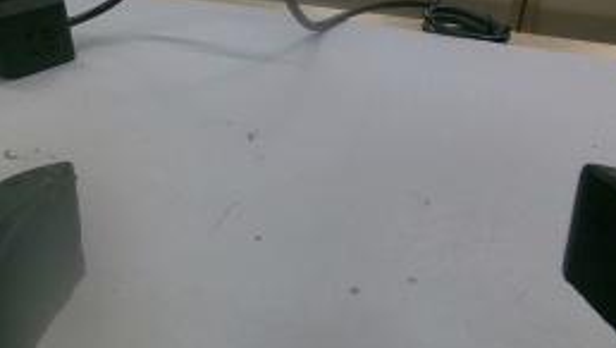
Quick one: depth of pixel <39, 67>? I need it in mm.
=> 365
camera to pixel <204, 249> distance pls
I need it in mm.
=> 208
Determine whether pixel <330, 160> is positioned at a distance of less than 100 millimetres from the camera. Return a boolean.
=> false
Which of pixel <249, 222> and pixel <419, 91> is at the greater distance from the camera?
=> pixel <419, 91>
